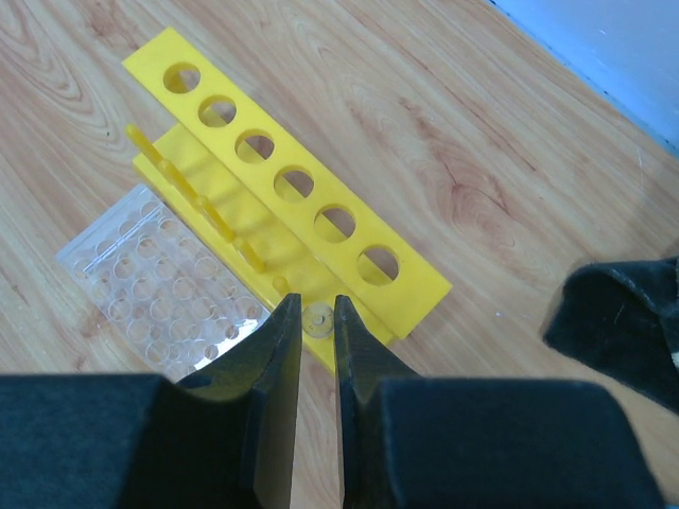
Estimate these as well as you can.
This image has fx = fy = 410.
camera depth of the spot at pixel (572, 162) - 330mm.
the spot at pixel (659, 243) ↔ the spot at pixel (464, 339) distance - 173mm.
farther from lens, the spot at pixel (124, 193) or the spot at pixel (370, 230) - The spot at pixel (124, 193).
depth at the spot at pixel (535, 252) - 310mm.
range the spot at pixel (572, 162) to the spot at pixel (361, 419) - 353mm.
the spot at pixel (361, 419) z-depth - 45mm.
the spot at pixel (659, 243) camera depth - 313mm.
